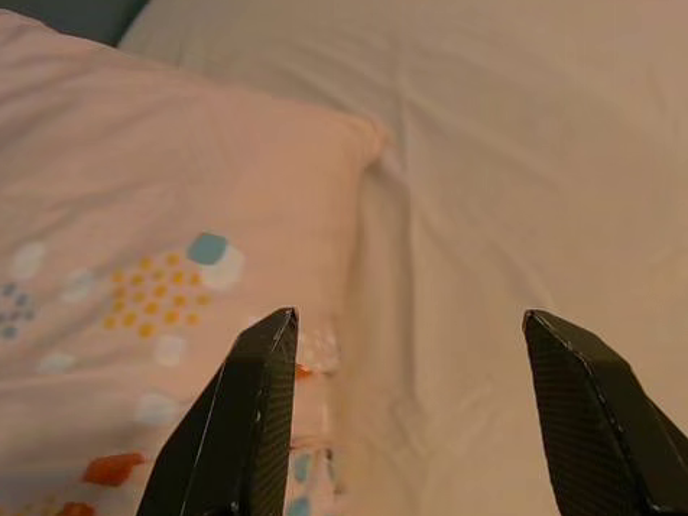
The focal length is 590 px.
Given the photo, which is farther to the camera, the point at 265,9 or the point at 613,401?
the point at 265,9

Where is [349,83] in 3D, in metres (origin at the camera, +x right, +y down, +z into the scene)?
(0.005, -0.207, 0.697)

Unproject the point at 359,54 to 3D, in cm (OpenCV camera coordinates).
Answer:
(1.8, -25.4, 73.4)

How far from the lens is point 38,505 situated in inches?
11.75

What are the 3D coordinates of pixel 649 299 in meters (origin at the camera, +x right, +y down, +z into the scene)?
(0.245, 0.034, 0.465)

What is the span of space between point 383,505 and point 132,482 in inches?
6.94

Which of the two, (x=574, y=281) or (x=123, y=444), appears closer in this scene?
(x=123, y=444)

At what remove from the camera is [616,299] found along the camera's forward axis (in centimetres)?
46.9

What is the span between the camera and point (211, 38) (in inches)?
31.03

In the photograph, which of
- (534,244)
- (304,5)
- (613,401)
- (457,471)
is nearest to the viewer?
(613,401)

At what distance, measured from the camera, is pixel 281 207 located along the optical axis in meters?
0.43

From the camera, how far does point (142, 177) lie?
41.0 centimetres

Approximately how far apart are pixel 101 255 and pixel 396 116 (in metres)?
0.38

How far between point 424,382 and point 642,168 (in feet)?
1.00

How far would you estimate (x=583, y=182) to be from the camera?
55.0cm

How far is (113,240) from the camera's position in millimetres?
373

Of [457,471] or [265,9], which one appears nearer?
[457,471]

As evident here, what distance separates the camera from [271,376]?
0.09 m

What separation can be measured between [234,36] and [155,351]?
0.57m

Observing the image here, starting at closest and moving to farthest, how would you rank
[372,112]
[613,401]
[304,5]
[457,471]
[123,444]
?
1. [613,401]
2. [123,444]
3. [457,471]
4. [372,112]
5. [304,5]

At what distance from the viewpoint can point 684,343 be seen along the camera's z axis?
1.442 ft

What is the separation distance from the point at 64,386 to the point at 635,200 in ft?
1.57

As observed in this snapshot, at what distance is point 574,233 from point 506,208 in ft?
0.21
